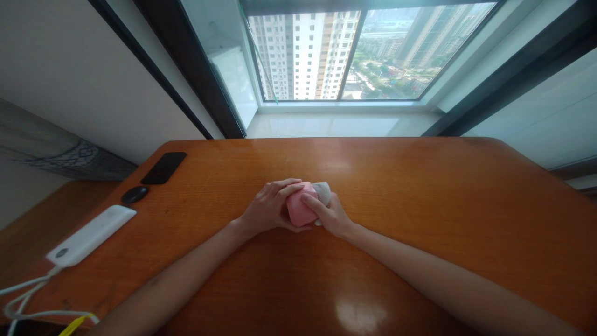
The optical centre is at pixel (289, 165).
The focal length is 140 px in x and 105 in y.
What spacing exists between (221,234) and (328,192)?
0.766ft

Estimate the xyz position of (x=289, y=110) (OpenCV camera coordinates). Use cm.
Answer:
(0.6, -95.4, 189.2)

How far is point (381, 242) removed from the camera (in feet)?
0.779

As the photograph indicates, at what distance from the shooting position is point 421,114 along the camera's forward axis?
72.84 inches

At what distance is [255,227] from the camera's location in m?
0.282

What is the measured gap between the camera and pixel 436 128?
2.089 feet

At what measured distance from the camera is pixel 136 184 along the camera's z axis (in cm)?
44.9

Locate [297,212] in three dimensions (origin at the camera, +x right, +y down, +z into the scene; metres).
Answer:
(0.015, 0.105, 0.250)

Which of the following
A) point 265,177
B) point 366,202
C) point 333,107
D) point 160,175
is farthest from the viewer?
point 333,107

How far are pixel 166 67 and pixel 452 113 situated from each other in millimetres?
986

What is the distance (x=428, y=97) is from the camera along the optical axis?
1.652 m

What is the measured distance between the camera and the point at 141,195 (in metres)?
0.416

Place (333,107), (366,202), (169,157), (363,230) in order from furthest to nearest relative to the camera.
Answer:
(333,107) → (169,157) → (366,202) → (363,230)

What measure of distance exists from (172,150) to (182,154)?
0.208ft

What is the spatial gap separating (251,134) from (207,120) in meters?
1.775

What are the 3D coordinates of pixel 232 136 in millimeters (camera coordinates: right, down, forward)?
(-267, -186, 678)

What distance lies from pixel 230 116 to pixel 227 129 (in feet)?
0.275

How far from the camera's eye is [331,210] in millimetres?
243

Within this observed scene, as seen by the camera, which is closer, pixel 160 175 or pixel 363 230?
pixel 363 230

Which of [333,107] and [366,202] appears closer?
[366,202]

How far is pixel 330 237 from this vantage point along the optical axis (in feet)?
0.992

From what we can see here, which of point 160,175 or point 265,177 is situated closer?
point 265,177

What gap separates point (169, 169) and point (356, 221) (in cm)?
59.1
